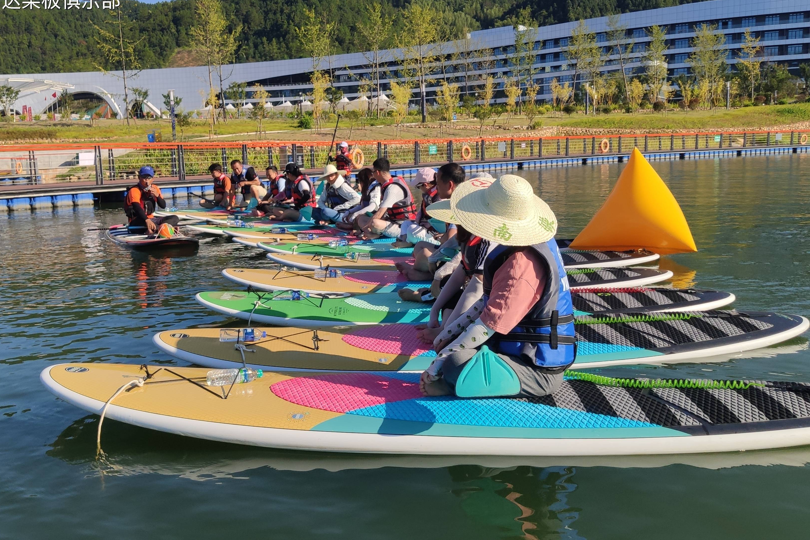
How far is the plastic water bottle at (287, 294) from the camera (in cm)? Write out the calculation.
Edge pixels: (274, 295), (306, 295)
Physical size ≈ 37.1 cm
Size in pixels = 306 − 274 = 32 px
Focal length ≈ 710 px
Distance from the camera = focal length × physical size / size in pixels = 710 × 37.1 / 32 = 823.2 cm
